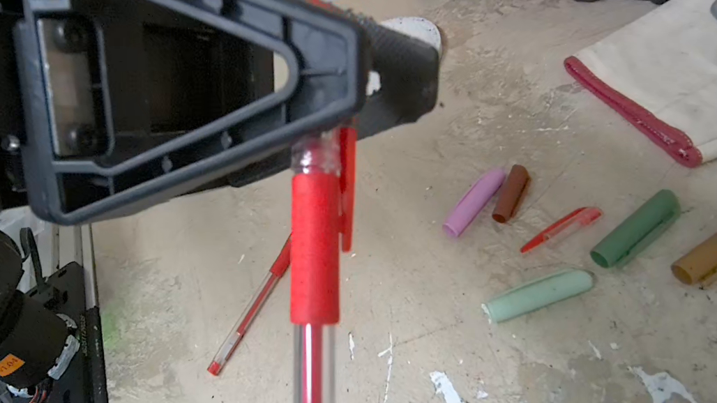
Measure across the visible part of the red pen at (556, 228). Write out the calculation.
Real size: about 4.5 cm
Opposite edges: (530, 240), (599, 210)
Size in pixels = sqrt((599 - 530)^2 + (240 - 210)^2) = 75 px
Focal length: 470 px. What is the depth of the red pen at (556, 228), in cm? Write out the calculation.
Depth = focal length * real size / size in pixels = 470 * 4.5 / 75 = 28.2 cm
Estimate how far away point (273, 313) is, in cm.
35.6
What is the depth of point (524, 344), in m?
0.271
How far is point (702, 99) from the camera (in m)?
0.300
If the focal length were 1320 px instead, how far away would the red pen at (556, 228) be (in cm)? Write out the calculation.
Depth = focal length * real size / size in pixels = 1320 * 4.5 / 75 = 79.2 cm
